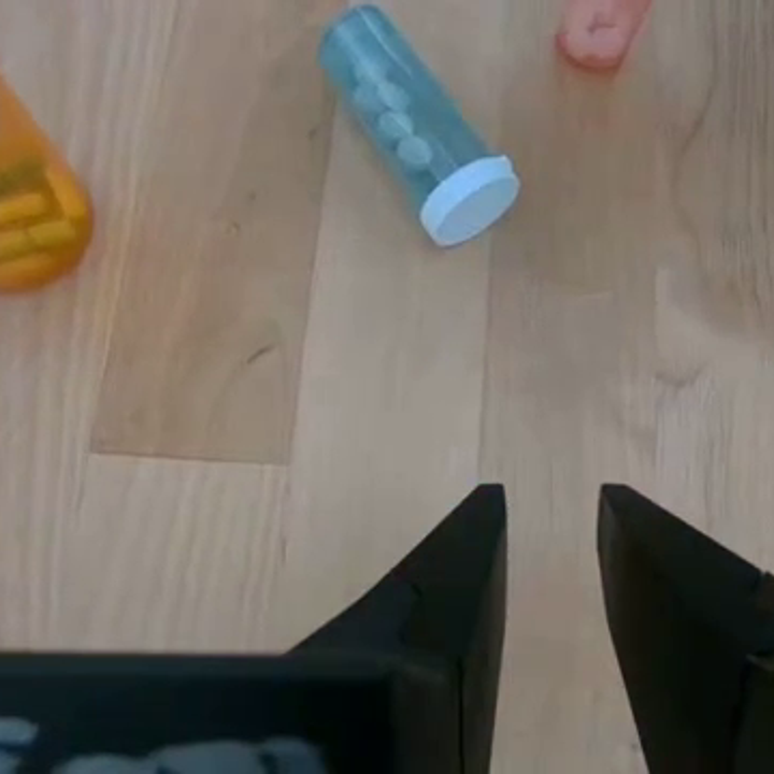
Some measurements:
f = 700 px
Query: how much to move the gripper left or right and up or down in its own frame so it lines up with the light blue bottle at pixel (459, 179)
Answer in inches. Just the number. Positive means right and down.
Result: [-0.6, -1.8]
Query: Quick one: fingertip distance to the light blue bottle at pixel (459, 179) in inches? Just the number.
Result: 3.6
